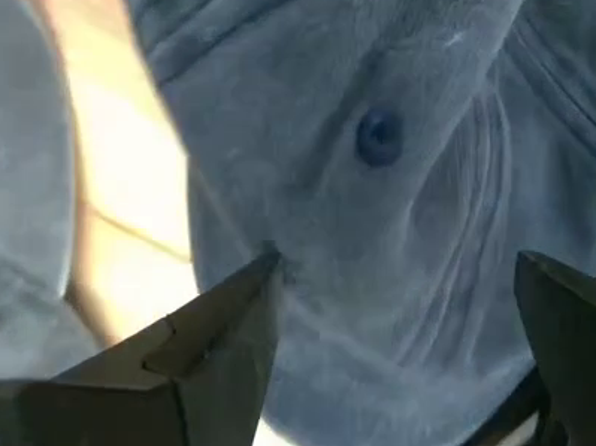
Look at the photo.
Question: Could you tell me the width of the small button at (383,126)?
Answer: 1.3 cm

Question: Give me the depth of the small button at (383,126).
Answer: 13.5 cm

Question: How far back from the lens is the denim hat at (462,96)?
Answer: 13.4 cm

